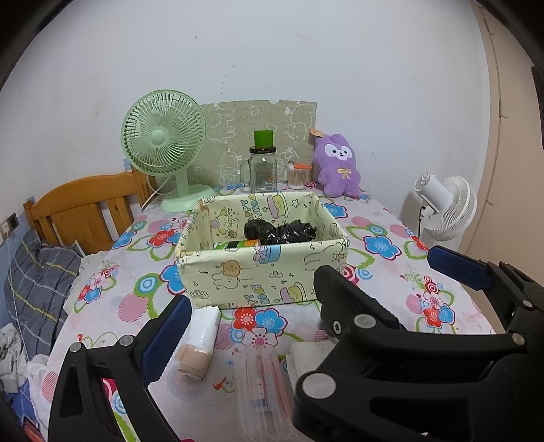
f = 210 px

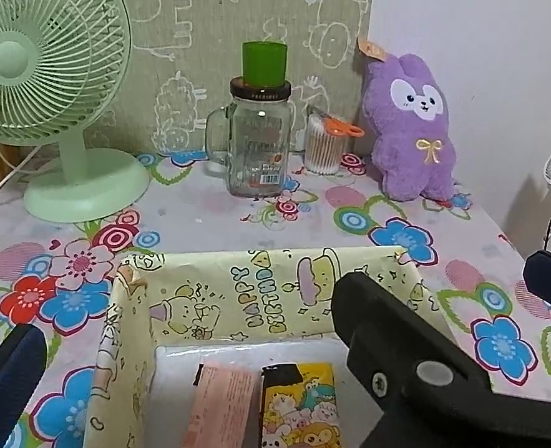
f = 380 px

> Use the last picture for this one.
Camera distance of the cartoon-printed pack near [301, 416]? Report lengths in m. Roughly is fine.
0.23
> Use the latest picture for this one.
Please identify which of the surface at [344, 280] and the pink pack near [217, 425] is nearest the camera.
surface at [344, 280]
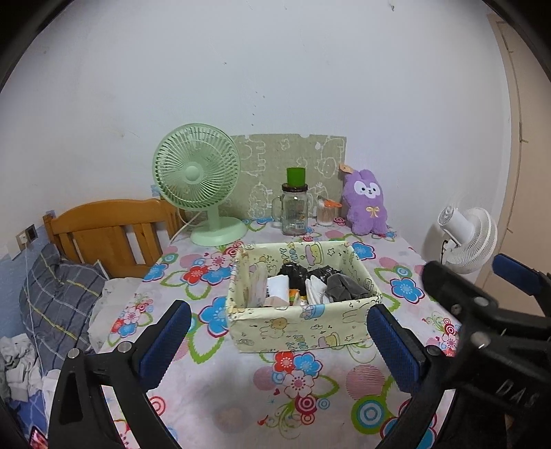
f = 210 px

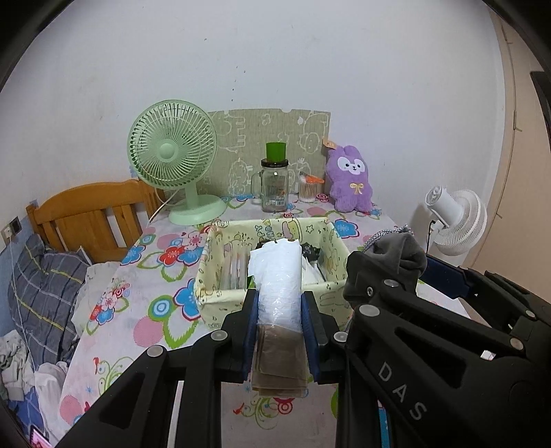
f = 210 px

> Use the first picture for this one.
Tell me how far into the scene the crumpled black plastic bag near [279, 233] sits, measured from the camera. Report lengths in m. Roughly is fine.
0.30
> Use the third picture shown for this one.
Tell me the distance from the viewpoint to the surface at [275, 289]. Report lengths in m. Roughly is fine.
0.32
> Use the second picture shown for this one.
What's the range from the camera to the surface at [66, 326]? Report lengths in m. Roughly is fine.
0.29
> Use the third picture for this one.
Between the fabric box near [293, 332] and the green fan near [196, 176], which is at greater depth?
green fan
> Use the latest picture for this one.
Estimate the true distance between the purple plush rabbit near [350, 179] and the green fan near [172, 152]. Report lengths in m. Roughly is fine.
0.48
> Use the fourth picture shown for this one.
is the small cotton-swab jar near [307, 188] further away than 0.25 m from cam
yes
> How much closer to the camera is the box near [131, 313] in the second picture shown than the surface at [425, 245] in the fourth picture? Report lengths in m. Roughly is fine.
0.57
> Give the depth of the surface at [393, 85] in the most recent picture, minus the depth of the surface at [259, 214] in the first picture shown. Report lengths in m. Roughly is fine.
0.15
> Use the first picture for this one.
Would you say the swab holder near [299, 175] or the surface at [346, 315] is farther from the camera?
swab holder near [299, 175]
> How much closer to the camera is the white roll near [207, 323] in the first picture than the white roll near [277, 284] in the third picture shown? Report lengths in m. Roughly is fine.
0.10
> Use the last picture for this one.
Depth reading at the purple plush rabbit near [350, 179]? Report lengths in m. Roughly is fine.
0.58
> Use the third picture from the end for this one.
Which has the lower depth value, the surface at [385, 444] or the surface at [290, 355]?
surface at [385, 444]
